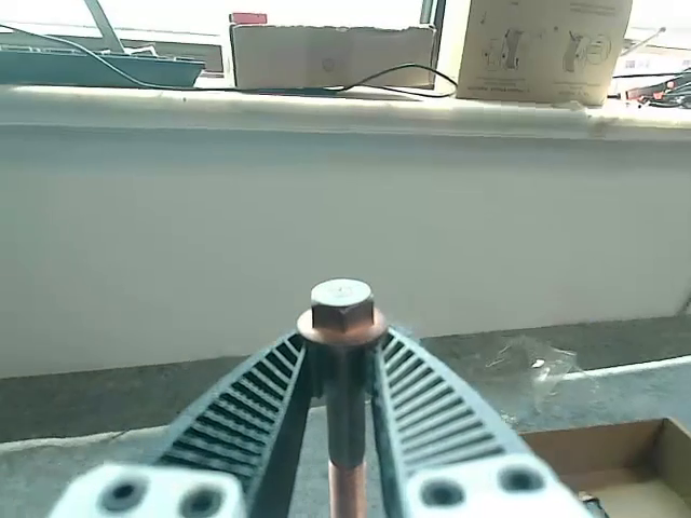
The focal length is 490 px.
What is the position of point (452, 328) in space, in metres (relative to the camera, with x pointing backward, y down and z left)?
(-0.581, 0.085, -0.128)

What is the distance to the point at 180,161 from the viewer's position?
43.3 cm

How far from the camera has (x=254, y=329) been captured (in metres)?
0.509

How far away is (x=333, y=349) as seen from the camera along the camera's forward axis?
10.8cm

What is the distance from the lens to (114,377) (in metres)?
0.507

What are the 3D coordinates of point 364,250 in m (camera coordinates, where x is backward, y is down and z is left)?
(-0.514, -0.007, -0.020)

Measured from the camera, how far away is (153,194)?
17.20 inches

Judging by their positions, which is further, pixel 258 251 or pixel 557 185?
pixel 557 185

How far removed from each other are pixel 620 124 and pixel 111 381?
24.12 inches

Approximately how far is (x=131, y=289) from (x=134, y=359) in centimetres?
7.7

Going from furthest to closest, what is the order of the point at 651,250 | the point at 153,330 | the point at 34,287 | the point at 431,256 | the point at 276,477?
the point at 651,250 > the point at 431,256 > the point at 153,330 > the point at 34,287 > the point at 276,477

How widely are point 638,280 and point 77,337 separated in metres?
0.664

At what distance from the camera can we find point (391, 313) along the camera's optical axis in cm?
55.0

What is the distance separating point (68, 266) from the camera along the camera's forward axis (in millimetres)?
437

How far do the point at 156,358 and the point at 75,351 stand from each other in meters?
0.073

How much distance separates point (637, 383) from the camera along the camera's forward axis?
524mm

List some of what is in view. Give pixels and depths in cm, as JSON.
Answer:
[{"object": "bolt", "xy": [341, 313], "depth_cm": 10.8}]
